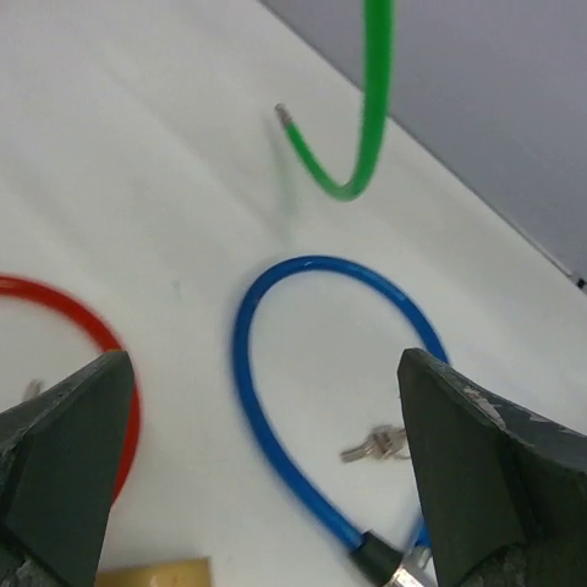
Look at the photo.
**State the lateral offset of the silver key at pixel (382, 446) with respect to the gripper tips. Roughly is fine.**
74 mm to the right

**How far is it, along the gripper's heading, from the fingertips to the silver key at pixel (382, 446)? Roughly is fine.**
approx. 64 mm

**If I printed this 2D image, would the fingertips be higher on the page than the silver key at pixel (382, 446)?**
yes

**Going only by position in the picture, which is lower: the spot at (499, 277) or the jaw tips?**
the jaw tips

